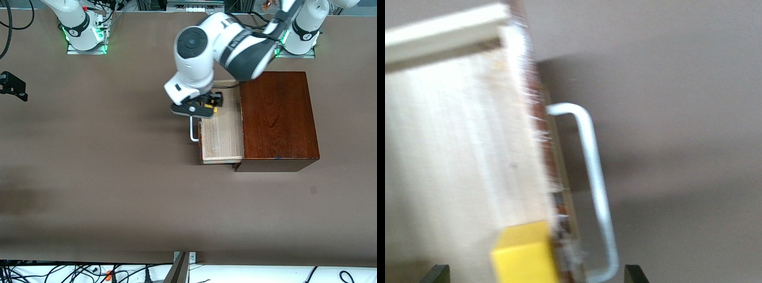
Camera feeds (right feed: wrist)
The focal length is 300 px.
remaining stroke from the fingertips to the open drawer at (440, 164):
12.3 centimetres.
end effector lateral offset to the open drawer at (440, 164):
10.1 centimetres to the left.
